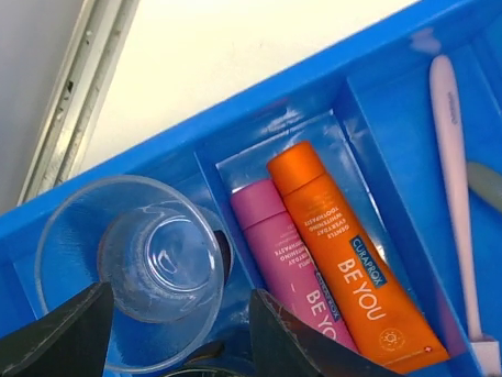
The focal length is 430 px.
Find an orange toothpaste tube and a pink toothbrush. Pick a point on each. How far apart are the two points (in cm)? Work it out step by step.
Orange toothpaste tube: pixel (391, 334), depth ≈ 24.6 cm
Pink toothbrush: pixel (443, 82), depth ≈ 23.9 cm
Offset in the image plane ≈ 14.4 cm
Depth offset = 24.6 − 23.9 = 0.7 cm
Straight-line distance = √(offset in the image plane² + depth offset²) = √(14.4² + 0.7²) = 14.4 cm
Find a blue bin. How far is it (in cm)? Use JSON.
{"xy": [355, 99], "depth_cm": 20.7}
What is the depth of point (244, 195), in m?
0.251
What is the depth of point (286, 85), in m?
0.190
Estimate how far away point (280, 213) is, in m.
0.250
